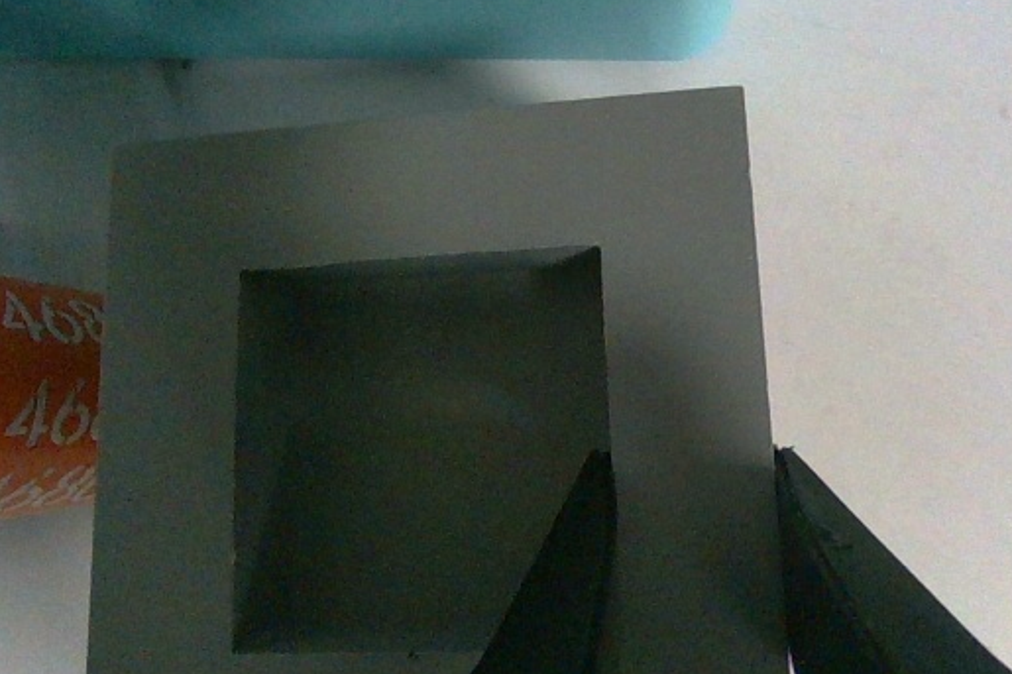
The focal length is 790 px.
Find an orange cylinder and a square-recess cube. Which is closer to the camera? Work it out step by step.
Orange cylinder: pixel (34, 337), depth ≈ 14.1 cm
Square-recess cube: pixel (384, 327), depth ≈ 11.4 cm
Compare the depths: 11.4 < 14.1
Answer: square-recess cube
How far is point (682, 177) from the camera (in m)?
0.10
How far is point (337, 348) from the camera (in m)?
0.11
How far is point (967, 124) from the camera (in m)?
0.19
